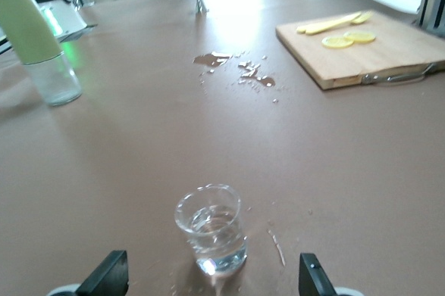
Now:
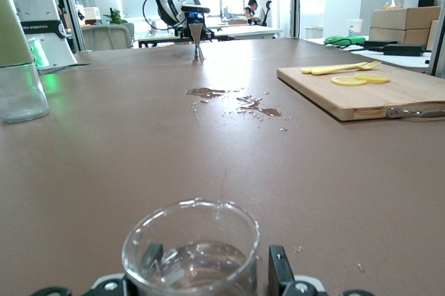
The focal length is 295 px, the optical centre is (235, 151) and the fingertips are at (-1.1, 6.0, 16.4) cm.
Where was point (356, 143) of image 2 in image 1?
[332, 114]
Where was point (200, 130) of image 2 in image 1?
[208, 106]
